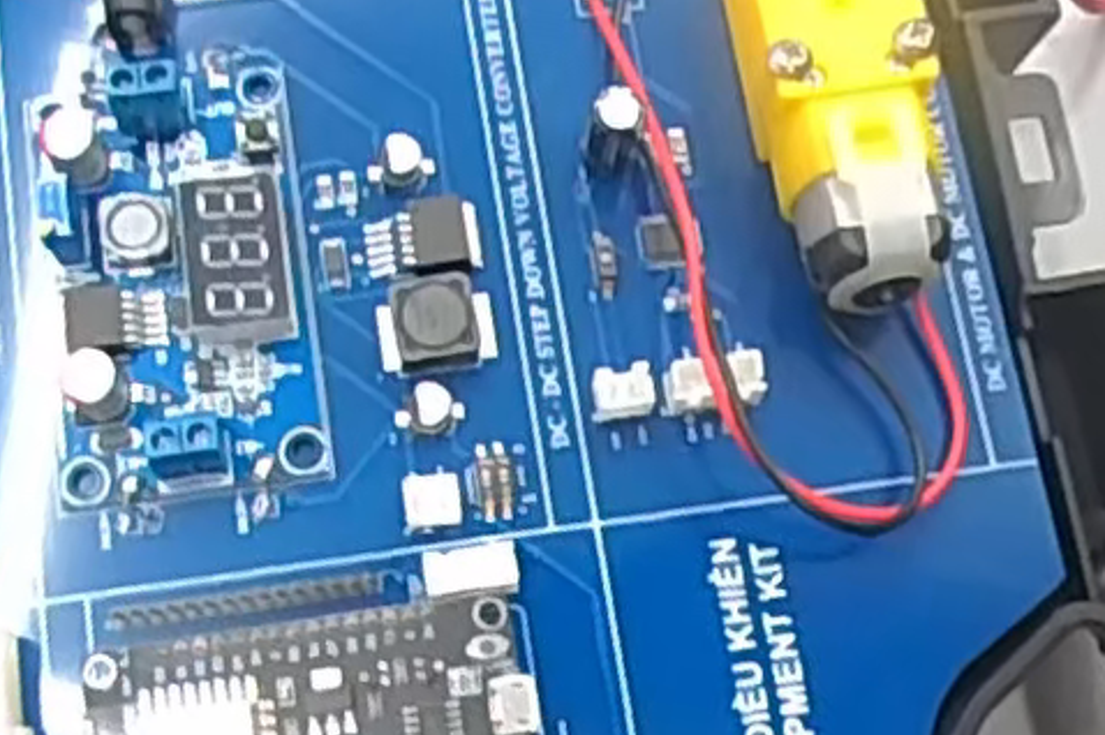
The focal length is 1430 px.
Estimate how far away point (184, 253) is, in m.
0.206
